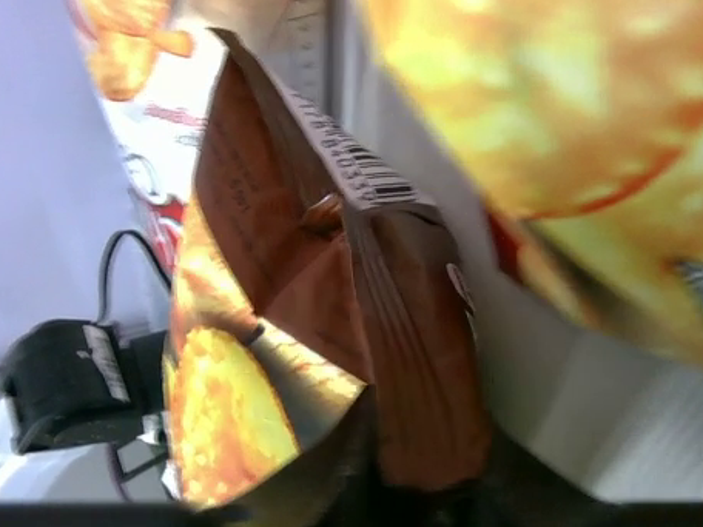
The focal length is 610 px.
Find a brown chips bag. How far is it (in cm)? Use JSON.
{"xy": [319, 288], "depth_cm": 14.6}
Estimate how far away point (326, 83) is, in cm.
22.9
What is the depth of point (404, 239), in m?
0.144
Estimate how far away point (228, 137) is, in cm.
16.3
